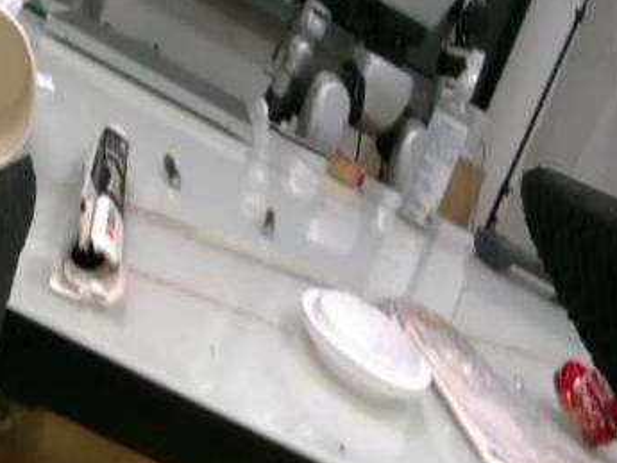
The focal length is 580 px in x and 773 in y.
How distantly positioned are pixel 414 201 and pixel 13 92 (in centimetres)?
68.6

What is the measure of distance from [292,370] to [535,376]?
1.193 ft

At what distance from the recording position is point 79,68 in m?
0.682

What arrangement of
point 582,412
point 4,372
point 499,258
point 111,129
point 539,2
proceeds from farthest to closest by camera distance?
point 539,2, point 499,258, point 582,412, point 111,129, point 4,372

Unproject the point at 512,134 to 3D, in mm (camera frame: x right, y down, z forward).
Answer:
(900, -330, 2738)

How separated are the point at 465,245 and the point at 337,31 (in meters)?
0.440

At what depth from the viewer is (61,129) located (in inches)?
19.31

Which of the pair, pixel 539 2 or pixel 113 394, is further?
pixel 539 2

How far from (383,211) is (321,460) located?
2.029 ft

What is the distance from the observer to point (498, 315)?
782 mm

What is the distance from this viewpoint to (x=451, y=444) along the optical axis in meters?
0.418

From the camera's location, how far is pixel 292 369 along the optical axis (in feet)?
1.259

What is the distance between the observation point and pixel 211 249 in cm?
46.3

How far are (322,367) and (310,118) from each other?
789 mm

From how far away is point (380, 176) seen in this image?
4.371ft

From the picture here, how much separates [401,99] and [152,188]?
84.4 cm

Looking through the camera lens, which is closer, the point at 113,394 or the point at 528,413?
the point at 113,394

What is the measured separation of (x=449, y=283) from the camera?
77.6 cm

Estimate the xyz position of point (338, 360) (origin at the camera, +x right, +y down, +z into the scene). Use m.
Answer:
(0.019, 0.064, 0.400)

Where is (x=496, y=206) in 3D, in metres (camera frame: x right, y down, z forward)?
(0.773, -0.085, 2.567)

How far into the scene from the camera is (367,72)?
120.6cm

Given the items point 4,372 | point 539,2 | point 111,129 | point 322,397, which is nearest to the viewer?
point 4,372

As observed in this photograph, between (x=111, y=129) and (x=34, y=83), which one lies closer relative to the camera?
(x=34, y=83)
